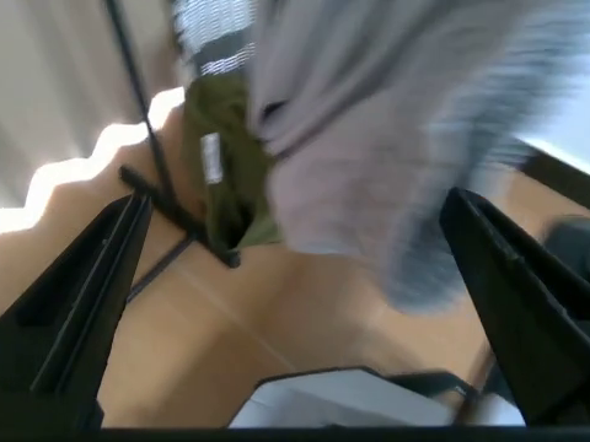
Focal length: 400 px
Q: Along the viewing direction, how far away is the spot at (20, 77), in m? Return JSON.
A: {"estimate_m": 0.720}
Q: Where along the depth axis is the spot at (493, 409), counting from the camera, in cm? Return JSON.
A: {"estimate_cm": 31.4}
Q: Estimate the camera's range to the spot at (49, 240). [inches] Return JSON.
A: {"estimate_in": 34.9}
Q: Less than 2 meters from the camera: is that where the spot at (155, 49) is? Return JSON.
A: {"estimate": true}
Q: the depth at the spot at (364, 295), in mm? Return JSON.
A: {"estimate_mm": 910}
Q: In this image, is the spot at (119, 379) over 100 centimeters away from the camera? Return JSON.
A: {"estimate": false}
